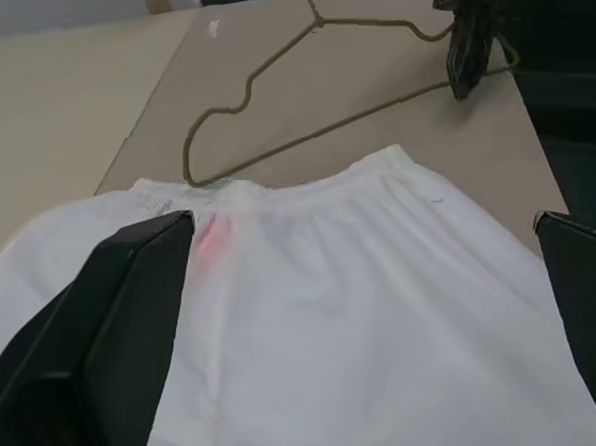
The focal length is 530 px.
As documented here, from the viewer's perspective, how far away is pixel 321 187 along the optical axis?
1.349ft

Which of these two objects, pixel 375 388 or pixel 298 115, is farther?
pixel 298 115

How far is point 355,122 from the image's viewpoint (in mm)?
484

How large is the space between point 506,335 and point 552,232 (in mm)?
218

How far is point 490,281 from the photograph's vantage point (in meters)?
0.32

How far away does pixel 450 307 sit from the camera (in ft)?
1.04

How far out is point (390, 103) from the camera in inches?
19.35

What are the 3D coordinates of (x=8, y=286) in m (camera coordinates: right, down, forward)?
(-0.224, 0.049, 0.415)

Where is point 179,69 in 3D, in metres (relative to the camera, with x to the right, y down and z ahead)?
(-0.147, -0.192, 0.651)

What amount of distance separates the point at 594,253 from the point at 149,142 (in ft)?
1.66

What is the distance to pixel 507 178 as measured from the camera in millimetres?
390

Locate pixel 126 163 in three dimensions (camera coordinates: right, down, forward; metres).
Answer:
(-0.168, -0.059, 0.521)

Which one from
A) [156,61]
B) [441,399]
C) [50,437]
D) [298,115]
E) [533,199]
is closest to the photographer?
[50,437]

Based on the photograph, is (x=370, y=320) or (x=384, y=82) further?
(x=384, y=82)

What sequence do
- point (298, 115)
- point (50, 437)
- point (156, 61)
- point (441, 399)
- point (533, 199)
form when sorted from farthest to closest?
point (156, 61) → point (298, 115) → point (533, 199) → point (441, 399) → point (50, 437)

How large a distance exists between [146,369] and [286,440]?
227 mm

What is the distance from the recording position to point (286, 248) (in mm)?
379

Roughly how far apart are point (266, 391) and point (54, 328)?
0.25 metres

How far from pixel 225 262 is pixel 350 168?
122mm

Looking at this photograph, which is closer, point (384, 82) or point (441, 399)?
point (441, 399)

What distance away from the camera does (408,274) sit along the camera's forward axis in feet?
1.12

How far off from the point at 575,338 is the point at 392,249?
270mm

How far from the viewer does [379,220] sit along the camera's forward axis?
0.38 metres
